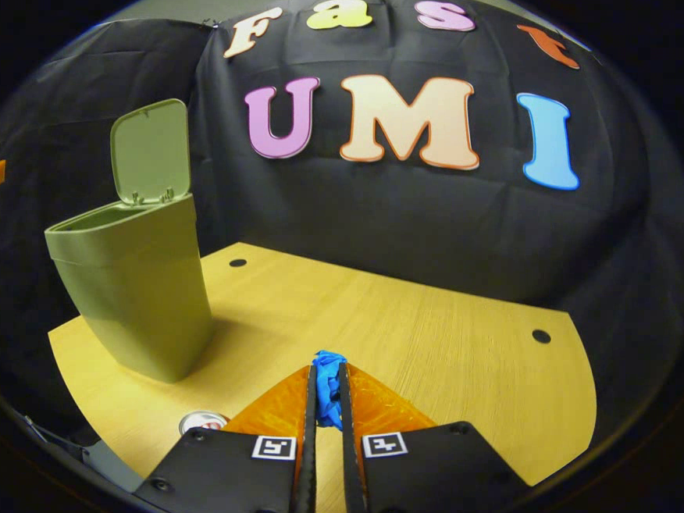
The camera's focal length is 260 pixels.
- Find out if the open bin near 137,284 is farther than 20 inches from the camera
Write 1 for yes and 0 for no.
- 0
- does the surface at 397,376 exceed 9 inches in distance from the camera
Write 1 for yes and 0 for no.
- 1
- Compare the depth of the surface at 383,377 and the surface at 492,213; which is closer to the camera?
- The surface at 383,377.
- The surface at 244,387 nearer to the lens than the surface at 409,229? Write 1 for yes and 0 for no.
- 1
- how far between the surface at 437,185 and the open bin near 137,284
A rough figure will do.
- Roughly 25 inches.
